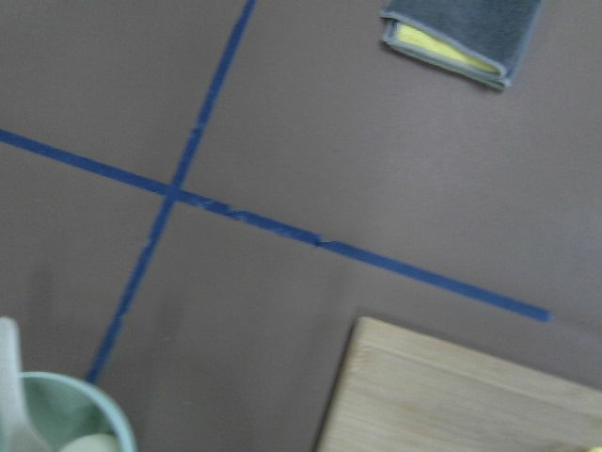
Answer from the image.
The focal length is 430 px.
Depth estimate for the spot at pixel (300,169), please. (in inches) Just the number. 14.4
What depth would a depth sensor at the camera report for the spot at pixel (215,33)? (in inches) Just the number. 15.2
Is the spot at pixel (499,394) farther from the camera than the spot at pixel (546,178), or is it the other way around? spot at pixel (546,178)
Find the distance between the spot at pixel (475,160) and the spot at pixel (499,394). (in inches) Just the number. 7.4
In the actual world, the spot at pixel (325,185) is how far from the spot at pixel (336,180)? (in inches) Just the number. 0.4
